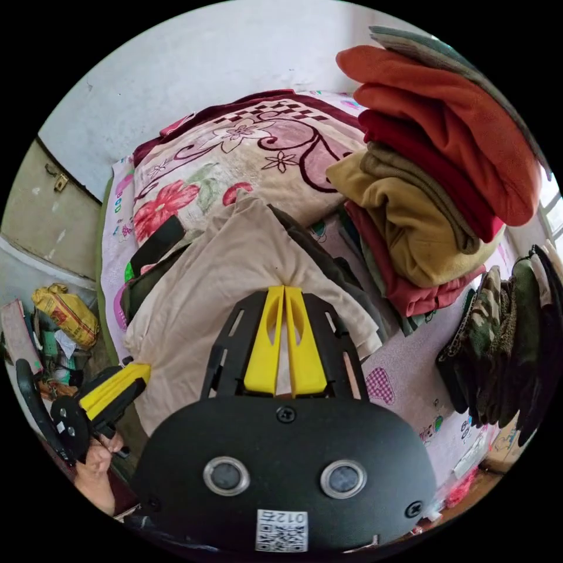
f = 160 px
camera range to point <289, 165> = 42.8 centimeters.
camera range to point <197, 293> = 17.6 centimeters.
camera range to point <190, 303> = 17.4 centimeters.
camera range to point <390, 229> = 25.8 centimeters.
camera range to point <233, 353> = 6.9 centimeters.
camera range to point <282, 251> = 18.5 centimeters.
